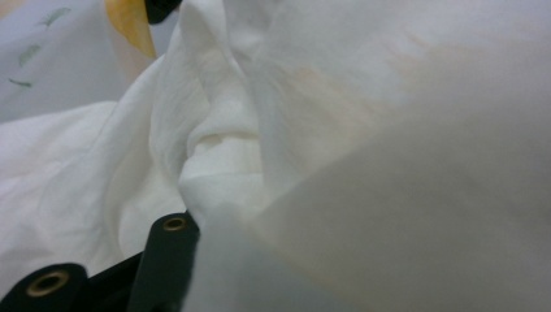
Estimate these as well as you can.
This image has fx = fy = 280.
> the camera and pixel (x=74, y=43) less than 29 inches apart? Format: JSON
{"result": true}
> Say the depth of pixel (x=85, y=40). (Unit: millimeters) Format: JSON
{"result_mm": 334}
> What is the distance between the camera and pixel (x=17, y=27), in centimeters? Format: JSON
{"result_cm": 33.9}
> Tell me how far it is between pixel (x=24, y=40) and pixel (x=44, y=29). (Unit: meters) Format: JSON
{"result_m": 0.027}
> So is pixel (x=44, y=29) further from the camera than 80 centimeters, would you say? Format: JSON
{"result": false}
